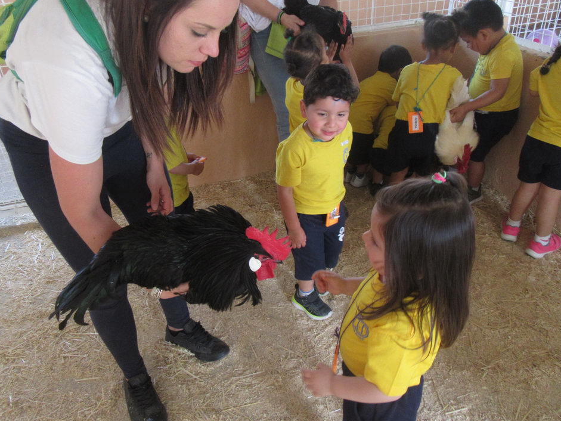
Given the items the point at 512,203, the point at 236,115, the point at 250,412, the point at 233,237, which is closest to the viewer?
the point at 233,237

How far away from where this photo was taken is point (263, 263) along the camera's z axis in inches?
53.1

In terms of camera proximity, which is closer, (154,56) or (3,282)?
(154,56)

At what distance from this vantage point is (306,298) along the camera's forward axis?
6.93 feet

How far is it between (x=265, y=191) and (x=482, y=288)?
156 centimetres

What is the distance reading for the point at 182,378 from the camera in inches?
71.7

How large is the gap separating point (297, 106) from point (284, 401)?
1.37 m

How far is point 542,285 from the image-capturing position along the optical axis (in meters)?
2.28

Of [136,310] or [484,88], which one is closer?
[136,310]

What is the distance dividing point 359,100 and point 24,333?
94.8 inches

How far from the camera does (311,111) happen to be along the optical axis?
1.70 m

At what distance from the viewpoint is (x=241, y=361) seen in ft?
6.22

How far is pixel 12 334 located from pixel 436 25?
2778 mm

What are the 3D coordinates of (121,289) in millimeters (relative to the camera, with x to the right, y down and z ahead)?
(-477, 237, 1288)

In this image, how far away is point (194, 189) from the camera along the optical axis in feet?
10.4

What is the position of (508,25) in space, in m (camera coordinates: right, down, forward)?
(1.57, -1.27, 2.99)

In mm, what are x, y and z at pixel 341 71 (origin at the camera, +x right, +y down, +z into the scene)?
(239, -549, 1694)

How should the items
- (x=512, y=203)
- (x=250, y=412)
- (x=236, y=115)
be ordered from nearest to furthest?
(x=250, y=412) → (x=512, y=203) → (x=236, y=115)

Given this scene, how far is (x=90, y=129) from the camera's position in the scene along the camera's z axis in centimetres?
93

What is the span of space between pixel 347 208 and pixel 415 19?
4.92 feet

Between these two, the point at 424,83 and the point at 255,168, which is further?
the point at 255,168

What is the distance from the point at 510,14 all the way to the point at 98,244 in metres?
3.04

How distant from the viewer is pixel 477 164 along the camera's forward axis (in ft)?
9.54
